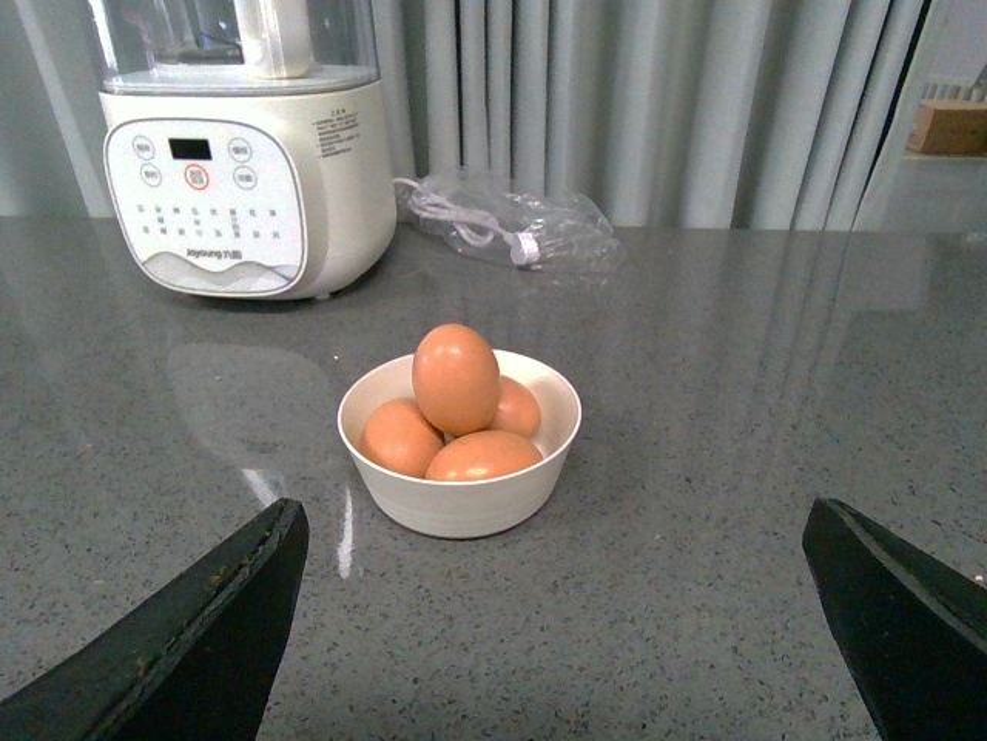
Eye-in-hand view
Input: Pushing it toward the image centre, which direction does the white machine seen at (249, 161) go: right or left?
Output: Right.
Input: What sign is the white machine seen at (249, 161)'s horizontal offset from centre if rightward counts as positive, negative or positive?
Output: Negative.
